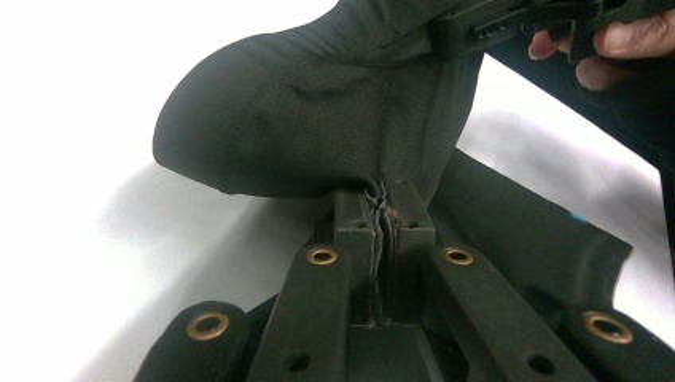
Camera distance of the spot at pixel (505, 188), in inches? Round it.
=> 9 inches
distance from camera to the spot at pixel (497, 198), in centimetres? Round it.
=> 23 centimetres
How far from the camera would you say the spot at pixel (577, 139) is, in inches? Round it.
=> 13 inches
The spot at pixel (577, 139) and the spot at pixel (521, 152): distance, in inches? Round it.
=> 4 inches
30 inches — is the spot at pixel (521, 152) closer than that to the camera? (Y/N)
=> Y
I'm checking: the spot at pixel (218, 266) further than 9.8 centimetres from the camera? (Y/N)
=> Y
